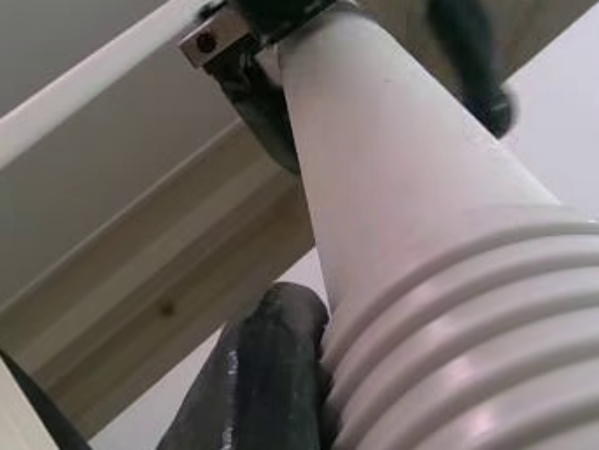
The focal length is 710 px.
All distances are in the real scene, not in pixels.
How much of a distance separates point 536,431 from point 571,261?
0.051 ft

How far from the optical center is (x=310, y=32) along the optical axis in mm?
179

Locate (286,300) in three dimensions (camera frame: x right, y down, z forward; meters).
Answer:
(-0.002, 0.008, 0.080)

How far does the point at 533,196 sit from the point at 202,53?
0.470 ft

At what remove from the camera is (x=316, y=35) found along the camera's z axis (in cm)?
17.4

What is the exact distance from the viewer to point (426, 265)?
0.068 meters

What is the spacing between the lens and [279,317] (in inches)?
2.96

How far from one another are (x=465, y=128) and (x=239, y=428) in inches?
2.45

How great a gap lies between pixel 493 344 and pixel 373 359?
0.44 inches

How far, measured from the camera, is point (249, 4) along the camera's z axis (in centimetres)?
18.7

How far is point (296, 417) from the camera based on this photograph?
6.3 cm

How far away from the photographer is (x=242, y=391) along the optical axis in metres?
0.064

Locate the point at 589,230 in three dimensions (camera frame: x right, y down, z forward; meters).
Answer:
(0.027, 0.000, 0.068)

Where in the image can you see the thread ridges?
(529, 377)

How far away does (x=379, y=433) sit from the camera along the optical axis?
0.207ft
